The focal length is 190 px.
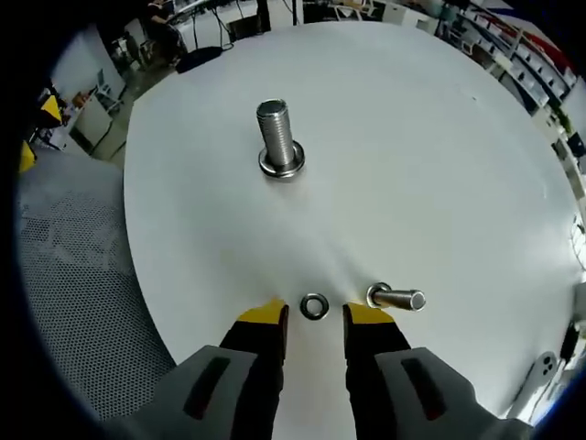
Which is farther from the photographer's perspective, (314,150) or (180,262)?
(314,150)

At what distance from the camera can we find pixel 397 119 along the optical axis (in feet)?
0.589

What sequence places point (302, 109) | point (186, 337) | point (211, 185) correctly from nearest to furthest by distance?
point (186, 337) → point (211, 185) → point (302, 109)

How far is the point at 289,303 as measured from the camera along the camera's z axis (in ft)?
0.404

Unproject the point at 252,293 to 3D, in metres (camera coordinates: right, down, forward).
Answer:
(-0.039, 0.051, 0.125)

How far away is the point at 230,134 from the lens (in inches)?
6.91

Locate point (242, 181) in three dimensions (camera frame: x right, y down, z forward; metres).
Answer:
(-0.055, -0.032, 0.155)

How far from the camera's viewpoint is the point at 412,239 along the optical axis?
0.135m

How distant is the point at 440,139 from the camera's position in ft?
0.563

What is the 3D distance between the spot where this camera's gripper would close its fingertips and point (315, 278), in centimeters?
1.7

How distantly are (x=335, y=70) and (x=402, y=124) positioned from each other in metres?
0.135

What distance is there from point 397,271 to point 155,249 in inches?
8.13

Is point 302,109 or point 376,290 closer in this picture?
point 376,290

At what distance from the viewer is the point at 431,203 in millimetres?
145

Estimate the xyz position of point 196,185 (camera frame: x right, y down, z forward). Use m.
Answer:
(-0.102, -0.032, 0.156)

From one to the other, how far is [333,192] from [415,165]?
0.088 meters

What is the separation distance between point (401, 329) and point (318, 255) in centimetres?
8.5

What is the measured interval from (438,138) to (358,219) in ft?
0.489

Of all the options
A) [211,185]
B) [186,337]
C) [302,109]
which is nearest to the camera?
[186,337]

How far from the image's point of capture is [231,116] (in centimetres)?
18.6

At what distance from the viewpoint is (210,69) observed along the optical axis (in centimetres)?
24.6

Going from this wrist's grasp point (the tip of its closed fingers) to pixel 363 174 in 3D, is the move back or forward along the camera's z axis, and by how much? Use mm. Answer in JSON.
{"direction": "forward", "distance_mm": 27}

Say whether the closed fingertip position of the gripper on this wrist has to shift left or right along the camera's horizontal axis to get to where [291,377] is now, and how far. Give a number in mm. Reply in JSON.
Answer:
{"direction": "left", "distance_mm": 22}

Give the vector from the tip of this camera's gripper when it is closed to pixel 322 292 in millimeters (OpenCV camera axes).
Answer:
(-1, -6, -2)

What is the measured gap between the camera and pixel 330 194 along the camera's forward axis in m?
0.149

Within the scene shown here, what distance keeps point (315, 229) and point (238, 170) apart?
8.6 centimetres

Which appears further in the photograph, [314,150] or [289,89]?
[289,89]
